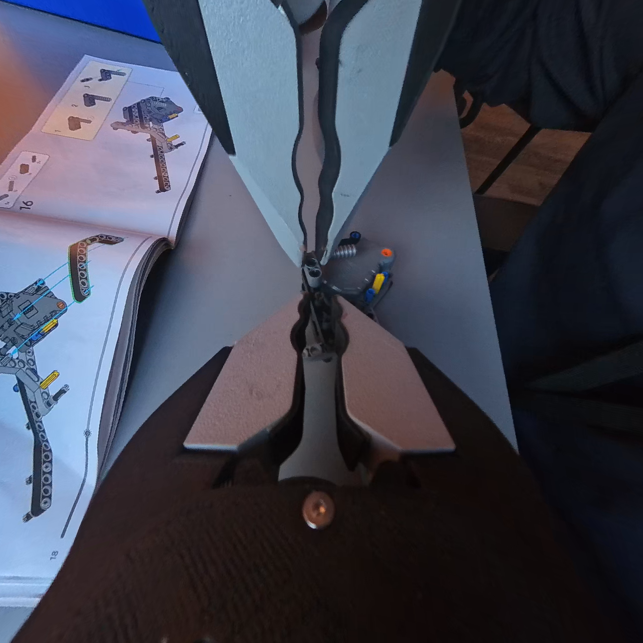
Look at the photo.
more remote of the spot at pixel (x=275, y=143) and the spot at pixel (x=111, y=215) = the spot at pixel (x=111, y=215)
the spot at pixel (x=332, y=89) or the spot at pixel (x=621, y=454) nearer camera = the spot at pixel (x=332, y=89)
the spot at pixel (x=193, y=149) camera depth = 23 centimetres
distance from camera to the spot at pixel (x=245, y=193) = 22 centimetres
